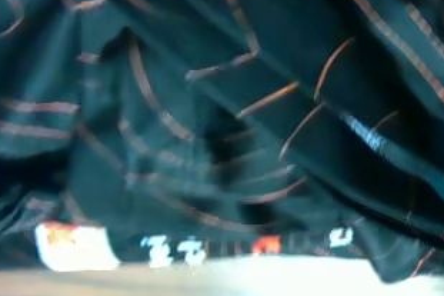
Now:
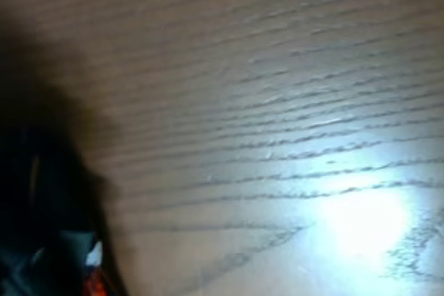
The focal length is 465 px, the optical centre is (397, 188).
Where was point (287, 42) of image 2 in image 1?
out of view
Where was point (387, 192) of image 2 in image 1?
out of view
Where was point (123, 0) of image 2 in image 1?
out of view
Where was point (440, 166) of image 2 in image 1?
out of view
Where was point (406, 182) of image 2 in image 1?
out of view
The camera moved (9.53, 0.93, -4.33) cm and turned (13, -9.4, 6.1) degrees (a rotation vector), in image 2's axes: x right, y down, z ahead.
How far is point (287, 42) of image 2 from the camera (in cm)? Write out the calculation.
Same point in image 1: out of view, so can't triangulate
Depth ~ 17.9 cm
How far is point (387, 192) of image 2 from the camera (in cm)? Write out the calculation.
Same point in image 1: out of view, so can't triangulate
Depth ~ 20.9 cm
